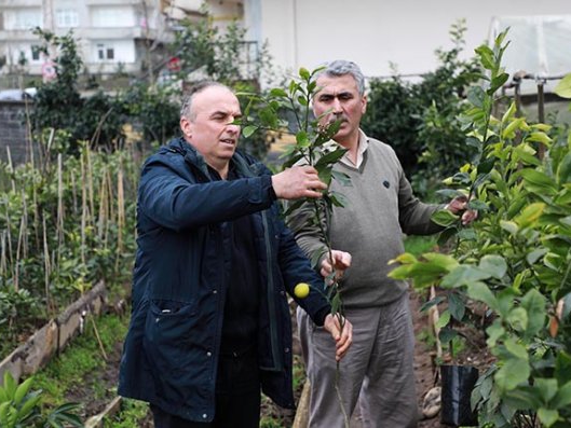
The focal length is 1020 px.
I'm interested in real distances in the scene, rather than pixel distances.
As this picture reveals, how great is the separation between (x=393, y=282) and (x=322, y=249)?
2.90 ft

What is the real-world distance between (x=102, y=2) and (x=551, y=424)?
3837 cm

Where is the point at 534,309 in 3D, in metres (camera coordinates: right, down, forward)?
(0.43, 0.17, 1.77)

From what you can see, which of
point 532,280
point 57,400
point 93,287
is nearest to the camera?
point 532,280

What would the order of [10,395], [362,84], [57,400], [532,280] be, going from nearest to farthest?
1. [532,280]
2. [10,395]
3. [362,84]
4. [57,400]

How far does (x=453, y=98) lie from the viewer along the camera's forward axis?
11111 millimetres

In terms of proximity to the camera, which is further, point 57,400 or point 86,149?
point 86,149

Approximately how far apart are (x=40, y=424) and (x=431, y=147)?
6.66 m

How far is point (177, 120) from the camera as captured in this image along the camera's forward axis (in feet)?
45.8

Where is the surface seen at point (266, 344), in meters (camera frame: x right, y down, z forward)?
(-0.07, 0.49, 3.82)

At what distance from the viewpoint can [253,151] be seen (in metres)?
13.2

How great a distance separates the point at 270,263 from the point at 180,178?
0.52m

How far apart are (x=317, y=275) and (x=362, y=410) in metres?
1.09

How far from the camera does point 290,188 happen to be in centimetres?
311

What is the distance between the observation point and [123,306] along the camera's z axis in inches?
322

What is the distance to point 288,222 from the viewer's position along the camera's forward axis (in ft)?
14.1

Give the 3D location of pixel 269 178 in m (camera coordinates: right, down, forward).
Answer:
(-0.05, -0.11, 3.19)

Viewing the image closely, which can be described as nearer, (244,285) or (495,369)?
(495,369)

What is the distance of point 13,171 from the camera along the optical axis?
28.6 feet

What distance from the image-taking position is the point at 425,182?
11.0 metres

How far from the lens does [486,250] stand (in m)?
2.51

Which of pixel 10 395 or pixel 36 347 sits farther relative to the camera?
pixel 36 347

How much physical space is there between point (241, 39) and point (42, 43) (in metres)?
2.93
